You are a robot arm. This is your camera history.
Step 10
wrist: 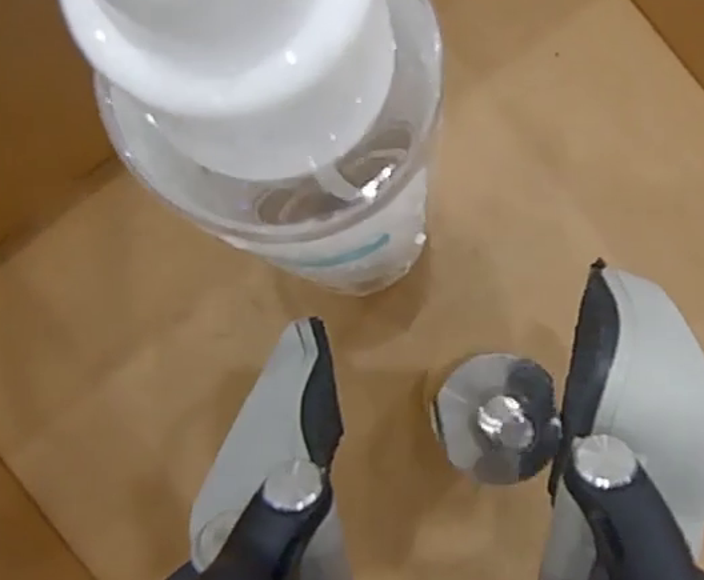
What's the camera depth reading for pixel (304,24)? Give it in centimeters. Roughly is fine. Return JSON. {"answer_cm": 5}
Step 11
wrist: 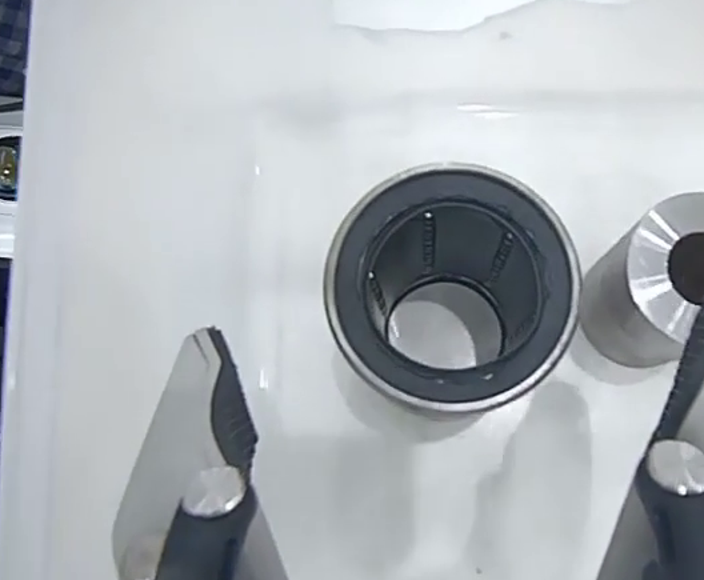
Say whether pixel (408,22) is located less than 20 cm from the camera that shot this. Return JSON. {"answer": true}
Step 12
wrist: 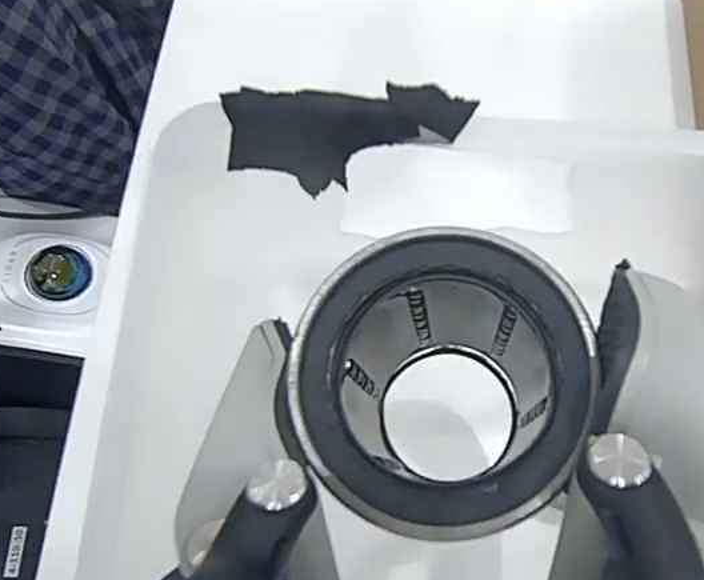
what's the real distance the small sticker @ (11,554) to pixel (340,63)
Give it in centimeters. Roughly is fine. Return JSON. {"answer_cm": 50}
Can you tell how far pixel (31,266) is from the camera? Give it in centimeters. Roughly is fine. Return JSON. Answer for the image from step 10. {"answer_cm": 18}
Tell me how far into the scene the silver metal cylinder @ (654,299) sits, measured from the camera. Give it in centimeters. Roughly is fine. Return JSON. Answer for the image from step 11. {"answer_cm": 13}
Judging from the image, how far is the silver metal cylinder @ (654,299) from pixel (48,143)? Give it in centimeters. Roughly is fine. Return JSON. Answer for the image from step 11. {"answer_cm": 12}
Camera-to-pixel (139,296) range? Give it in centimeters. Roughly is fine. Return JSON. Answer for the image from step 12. {"answer_cm": 18}
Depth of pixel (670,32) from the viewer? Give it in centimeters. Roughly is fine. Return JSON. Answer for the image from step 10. {"answer_cm": 16}
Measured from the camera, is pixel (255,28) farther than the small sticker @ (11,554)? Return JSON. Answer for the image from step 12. {"answer": false}
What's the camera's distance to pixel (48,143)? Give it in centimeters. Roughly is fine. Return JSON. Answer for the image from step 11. {"answer_cm": 12}
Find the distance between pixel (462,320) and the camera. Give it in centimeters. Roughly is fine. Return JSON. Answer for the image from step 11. {"answer_cm": 19}
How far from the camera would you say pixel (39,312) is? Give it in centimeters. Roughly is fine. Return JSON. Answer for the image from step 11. {"answer_cm": 12}
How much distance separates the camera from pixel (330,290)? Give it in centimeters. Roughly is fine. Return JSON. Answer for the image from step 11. {"answer_cm": 13}
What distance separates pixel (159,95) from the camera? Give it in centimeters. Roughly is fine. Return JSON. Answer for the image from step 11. {"answer_cm": 17}
